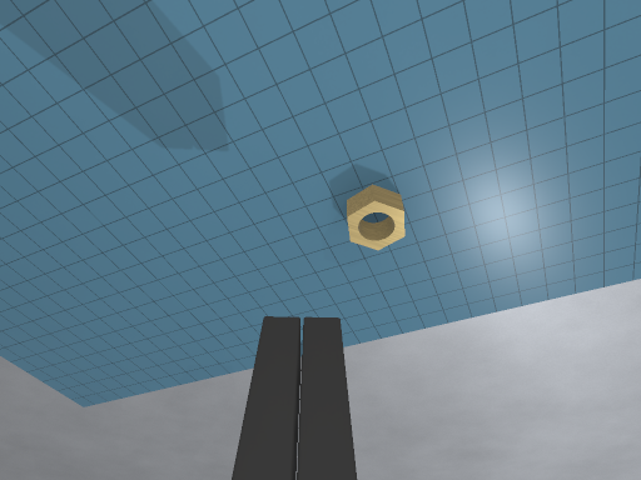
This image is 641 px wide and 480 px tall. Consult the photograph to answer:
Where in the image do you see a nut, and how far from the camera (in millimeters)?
(381, 229), 150 millimeters

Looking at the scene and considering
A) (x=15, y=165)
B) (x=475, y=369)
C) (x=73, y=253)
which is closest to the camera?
(x=15, y=165)

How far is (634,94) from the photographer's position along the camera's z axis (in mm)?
120

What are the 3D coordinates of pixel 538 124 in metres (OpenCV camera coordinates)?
(0.068, -0.036, 0.127)

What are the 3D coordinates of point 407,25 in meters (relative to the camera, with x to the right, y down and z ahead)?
(0.023, -0.057, 0.110)

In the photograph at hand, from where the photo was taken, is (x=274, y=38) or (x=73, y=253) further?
(x=73, y=253)

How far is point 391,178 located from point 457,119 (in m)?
0.03

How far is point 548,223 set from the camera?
0.497 ft

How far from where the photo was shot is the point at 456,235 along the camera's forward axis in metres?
0.16

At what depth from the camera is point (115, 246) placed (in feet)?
0.54

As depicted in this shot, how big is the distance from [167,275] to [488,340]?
154 mm

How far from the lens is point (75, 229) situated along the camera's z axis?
16.0 centimetres

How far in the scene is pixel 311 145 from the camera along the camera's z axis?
134mm

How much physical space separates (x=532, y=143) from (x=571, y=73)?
2.2 cm

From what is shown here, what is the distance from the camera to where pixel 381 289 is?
0.582 feet

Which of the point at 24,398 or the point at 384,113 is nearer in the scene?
the point at 384,113

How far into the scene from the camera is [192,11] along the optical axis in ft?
0.36

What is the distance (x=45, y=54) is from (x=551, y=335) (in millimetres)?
228
